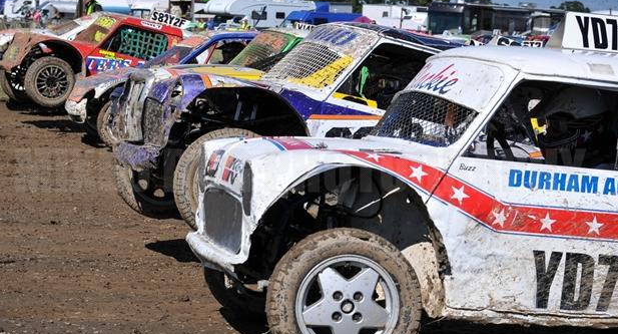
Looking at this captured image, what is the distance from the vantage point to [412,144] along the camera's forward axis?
230 inches

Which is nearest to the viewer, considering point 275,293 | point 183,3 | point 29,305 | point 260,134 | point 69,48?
point 275,293

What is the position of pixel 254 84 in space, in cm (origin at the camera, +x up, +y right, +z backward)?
(71, -47, -878)

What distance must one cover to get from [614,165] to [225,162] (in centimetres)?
226

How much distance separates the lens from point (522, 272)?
551 centimetres

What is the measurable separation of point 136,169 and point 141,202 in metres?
0.67

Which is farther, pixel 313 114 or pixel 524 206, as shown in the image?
pixel 313 114

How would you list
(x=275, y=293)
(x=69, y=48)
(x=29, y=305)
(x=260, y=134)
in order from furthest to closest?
(x=69, y=48) → (x=260, y=134) → (x=29, y=305) → (x=275, y=293)

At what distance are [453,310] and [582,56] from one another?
68.3 inches

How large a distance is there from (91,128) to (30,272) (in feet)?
26.6

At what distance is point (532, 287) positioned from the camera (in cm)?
553

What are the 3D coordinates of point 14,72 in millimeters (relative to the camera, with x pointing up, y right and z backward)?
(1736, -5427, -18555)

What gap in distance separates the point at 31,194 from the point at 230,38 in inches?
180

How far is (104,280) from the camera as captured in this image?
739 centimetres

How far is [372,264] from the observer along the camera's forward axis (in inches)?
204

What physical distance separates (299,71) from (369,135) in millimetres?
3383

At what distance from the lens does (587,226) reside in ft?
18.1

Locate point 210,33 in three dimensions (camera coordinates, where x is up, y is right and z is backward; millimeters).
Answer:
(2027, -1493, -15422)

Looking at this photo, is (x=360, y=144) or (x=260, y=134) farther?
(x=260, y=134)

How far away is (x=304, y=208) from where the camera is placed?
605cm

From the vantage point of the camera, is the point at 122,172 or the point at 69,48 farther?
the point at 69,48

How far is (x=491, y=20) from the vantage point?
4102 centimetres

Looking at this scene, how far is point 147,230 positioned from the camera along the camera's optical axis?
30.8 ft
